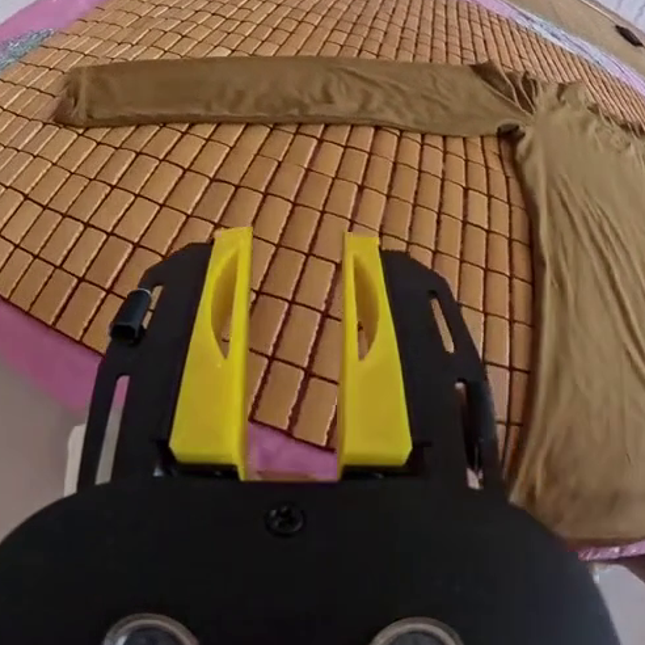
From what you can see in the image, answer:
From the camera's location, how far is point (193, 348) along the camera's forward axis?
0.266ft

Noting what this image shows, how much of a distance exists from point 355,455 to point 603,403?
1.063 ft

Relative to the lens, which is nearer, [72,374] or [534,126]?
[72,374]

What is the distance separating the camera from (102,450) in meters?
0.065

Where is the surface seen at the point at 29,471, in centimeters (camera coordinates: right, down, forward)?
(-19.3, 11.5, 20.0)

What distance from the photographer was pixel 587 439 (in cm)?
26.4

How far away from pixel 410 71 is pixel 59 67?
44.6 centimetres

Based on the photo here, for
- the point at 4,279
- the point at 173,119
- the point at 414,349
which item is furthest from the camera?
the point at 173,119

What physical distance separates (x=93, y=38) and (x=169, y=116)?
0.216m

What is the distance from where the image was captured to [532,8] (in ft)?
2.101

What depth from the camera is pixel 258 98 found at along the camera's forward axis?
32.6 centimetres

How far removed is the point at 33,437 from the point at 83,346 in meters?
0.076

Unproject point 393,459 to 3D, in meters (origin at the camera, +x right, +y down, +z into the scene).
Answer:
(0.013, 0.026, 0.069)

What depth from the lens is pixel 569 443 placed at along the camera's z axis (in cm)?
26.1

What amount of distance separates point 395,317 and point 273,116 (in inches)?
12.20

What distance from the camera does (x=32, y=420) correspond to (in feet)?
0.692

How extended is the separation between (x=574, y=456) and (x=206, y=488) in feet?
1.022

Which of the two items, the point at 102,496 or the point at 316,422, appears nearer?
the point at 102,496

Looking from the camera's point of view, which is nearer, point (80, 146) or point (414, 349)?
point (414, 349)

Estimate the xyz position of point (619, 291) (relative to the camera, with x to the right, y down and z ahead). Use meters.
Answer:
(0.314, -0.013, 0.322)

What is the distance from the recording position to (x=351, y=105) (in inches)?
13.62

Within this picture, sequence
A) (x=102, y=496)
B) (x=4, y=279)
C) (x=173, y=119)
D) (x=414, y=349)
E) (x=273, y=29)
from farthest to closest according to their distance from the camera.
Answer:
1. (x=273, y=29)
2. (x=173, y=119)
3. (x=4, y=279)
4. (x=414, y=349)
5. (x=102, y=496)

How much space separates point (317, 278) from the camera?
0.274 metres
